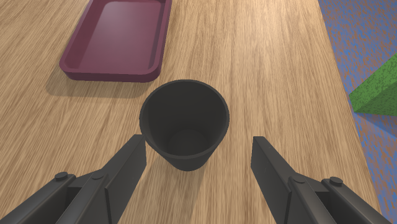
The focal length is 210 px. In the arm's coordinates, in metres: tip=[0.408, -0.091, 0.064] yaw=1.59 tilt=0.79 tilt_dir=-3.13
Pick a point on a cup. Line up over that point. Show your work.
Cup: pixel (184, 122)
Where the gripper would land if it went straight down: (198, 188)
Gap right in the picture ~ -0.020 m
Gap up in the picture ~ 0.084 m
Picture right, in the arm's axes = (cos(yaw), sin(yaw)) = (cos(1.59), sin(1.59)) = (-0.019, 1.000)
Picture up, in the arm's axes = (-sin(yaw), cos(yaw)) = (-1.000, -0.019)
Move = gap right * picture right + gap up * picture up = -0.020 * (-0.019, 1.000) + 0.084 * (-1.000, -0.019) = (-0.084, -0.022) m
Target = tip + move = (0.408, -0.091) + (-0.084, -0.022) = (0.324, -0.113) m
Length of the move = sqrt((-0.084)**2 + (-0.022)**2) = 0.087 m
Lined up already (within 0.02 m)? 0.087 >= 0.02, so no
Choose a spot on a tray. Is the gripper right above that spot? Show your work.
Tray: pixel (118, 42)
Where the gripper would land if it went straight down: (198, 188)
Gap right in the picture ~ -0.157 m
Gap up in the picture ~ 0.265 m
Picture right, in the arm's axes = (cos(yaw), sin(yaw)) = (cos(1.59), sin(1.59)) = (-0.019, 1.000)
Picture up, in the arm's axes = (-sin(yaw), cos(yaw)) = (-1.000, -0.019)
Move = gap right * picture right + gap up * picture up = -0.157 * (-0.019, 1.000) + 0.265 * (-1.000, -0.019) = (-0.262, -0.162) m
Target = tip + move = (0.408, -0.091) + (-0.262, -0.162) = (0.146, -0.253) m
Length of the move = sqrt((-0.262)**2 + (-0.162)**2) = 0.308 m
Lined up (within 0.02 m)? 0.308 >= 0.02, so no
